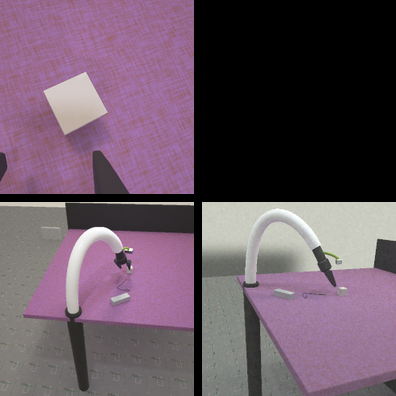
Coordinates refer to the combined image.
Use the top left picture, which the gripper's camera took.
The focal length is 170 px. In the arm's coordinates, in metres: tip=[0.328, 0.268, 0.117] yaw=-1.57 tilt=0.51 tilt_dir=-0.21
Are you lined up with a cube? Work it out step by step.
Cube: at (75, 103)
Spot straight below the gripper: (53, 154)
Offset right in the image ≈ 0.017 m
Offset up in the image ≈ 0.039 m
Image right, in the arm's axes = (cos(yaw), sin(yaw)) = (cos(-1.57), sin(-1.57)) = (0.001, -1.000)
Image up, in the arm's axes = (-sin(yaw), cos(yaw)) = (1.000, 0.001)
Move = offset right · image right + offset up · image up = 0.017 · (0.001, -1.000) + 0.039 · (1.000, 0.001) = (0.039, -0.017) m
New position = tip + move = (0.328, 0.268) + (0.039, -0.017) = (0.367, 0.251) m
Distance to move = √(0.039² + (-0.017)²) = 0.043 m
Lined up (within 0.02 m)? 0.043 ≥ 0.02, so no
